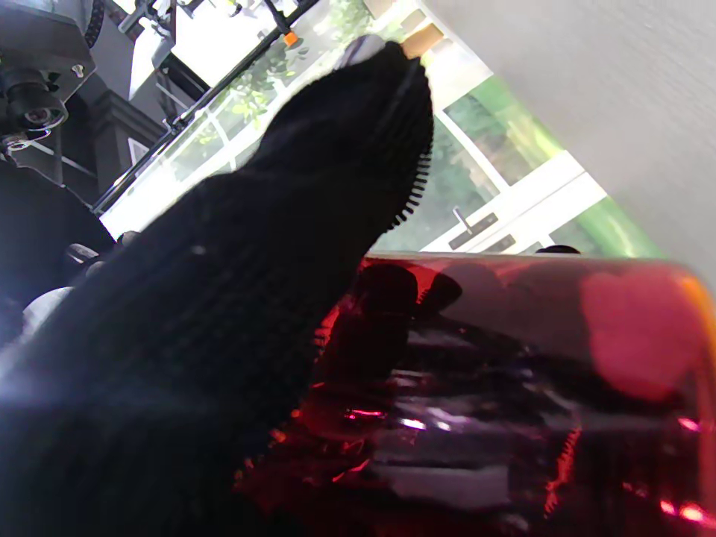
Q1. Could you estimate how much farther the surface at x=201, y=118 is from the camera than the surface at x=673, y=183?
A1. It's 0.700 m deeper.

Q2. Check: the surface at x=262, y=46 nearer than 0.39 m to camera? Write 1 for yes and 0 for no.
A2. 0

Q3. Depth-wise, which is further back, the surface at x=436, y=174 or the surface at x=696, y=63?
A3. The surface at x=436, y=174.

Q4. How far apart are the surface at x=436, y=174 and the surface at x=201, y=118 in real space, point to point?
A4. I get 0.708 m.

